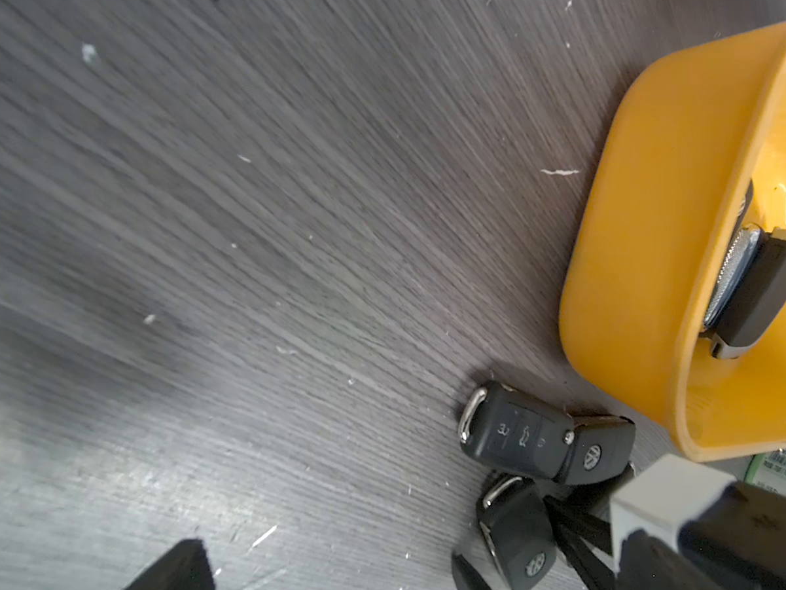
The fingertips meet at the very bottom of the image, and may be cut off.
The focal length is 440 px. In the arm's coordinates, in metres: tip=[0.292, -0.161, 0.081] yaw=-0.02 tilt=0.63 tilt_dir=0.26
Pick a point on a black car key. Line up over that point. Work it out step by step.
Black car key: pixel (514, 525)
Where the gripper would land: (295, 426)
Gap right in the picture ≈ 0.096 m
Gap up in the picture ≈ -0.074 m
Picture right, in the arm's axes = (cos(yaw), sin(yaw)) = (cos(-0.02), sin(-0.02)) = (1.000, -0.020)
Picture up, in the arm's axes = (-sin(yaw), cos(yaw)) = (0.020, 1.000)
Move = gap right × picture right + gap up × picture up = 0.096 × (1.000, -0.020) + (-0.074) × (0.020, 1.000) = (0.095, -0.076) m
New position = tip + move = (0.292, -0.161) + (0.095, -0.076) = (0.387, -0.237) m
Distance to move = √(0.095² + (-0.076)²) = 0.122 m
Lined up to begin with (within 0.02 m)? 0.122 ≥ 0.02, so no
